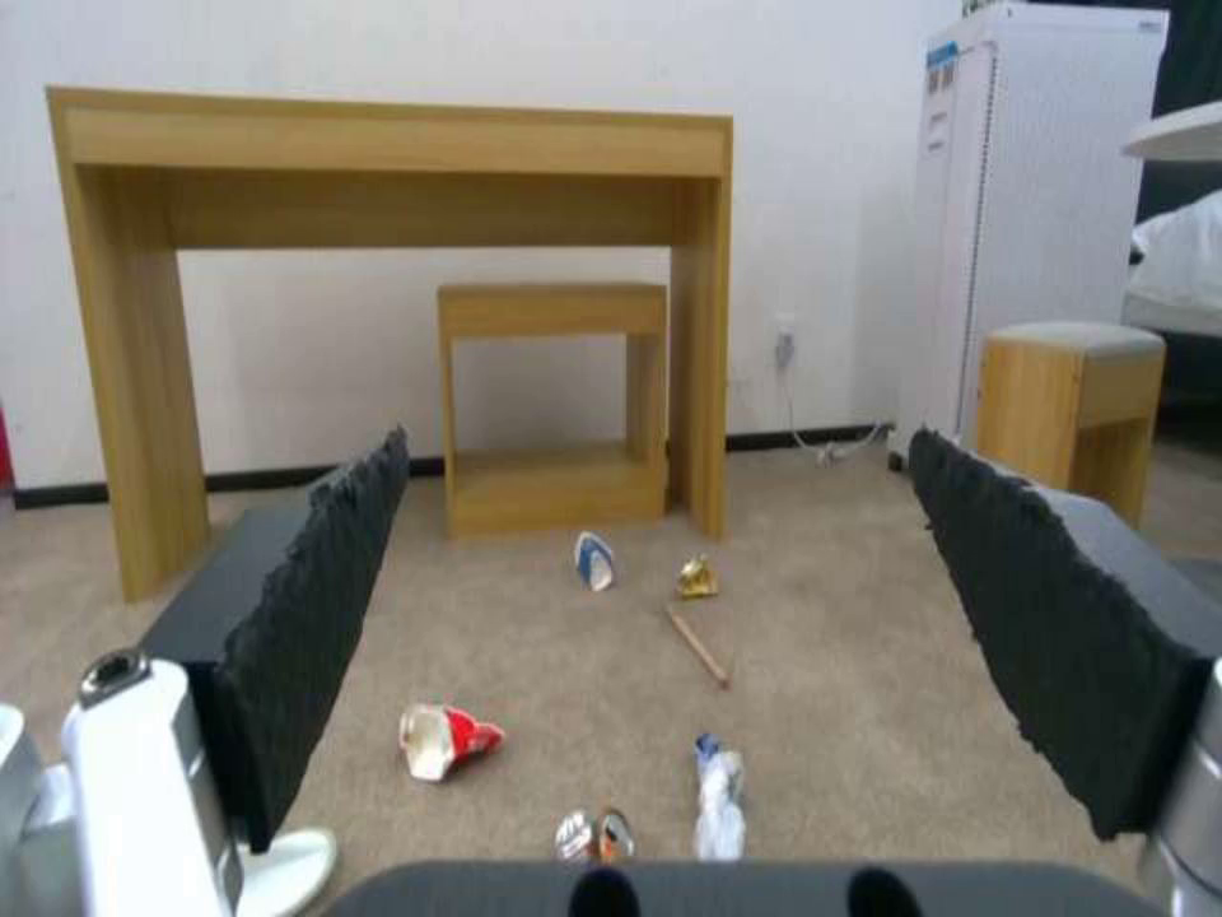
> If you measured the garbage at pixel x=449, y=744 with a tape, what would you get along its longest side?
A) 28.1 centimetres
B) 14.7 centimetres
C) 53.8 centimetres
B
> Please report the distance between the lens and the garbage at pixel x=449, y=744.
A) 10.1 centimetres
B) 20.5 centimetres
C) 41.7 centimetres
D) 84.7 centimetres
D
